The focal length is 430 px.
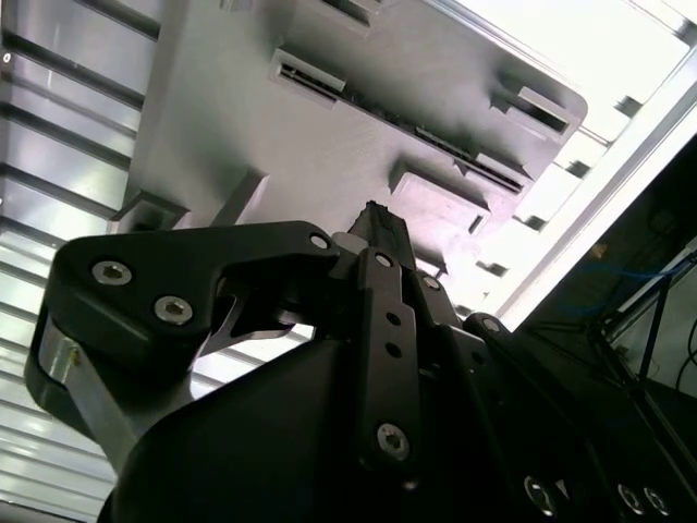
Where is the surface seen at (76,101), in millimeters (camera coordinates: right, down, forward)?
(-153, -88, 242)

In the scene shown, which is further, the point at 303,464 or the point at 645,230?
the point at 645,230

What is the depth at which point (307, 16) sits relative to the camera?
208 millimetres

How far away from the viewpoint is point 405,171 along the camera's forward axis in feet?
0.774

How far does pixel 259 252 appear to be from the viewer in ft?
0.332

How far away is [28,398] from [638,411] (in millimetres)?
1225

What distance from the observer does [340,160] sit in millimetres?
246

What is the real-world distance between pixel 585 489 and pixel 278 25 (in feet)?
0.720

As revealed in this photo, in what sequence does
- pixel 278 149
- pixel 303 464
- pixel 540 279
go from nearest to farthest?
1. pixel 303 464
2. pixel 278 149
3. pixel 540 279

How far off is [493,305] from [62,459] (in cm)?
43.7

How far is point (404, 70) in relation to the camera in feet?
0.719

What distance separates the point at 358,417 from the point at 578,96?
0.739 ft

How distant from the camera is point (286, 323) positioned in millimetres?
115

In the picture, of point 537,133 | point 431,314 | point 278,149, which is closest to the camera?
point 431,314

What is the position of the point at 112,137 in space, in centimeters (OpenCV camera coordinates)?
(-13.8, -7.1, 25.2)

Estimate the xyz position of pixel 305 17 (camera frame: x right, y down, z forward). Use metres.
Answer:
(-0.020, -0.117, 0.208)

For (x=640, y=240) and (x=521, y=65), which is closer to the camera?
(x=521, y=65)

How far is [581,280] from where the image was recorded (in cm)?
119.6

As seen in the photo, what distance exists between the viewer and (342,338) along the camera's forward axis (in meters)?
0.100

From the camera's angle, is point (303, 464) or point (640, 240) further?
point (640, 240)

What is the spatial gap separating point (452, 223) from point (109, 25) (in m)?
0.215

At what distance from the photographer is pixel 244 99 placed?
0.230 meters
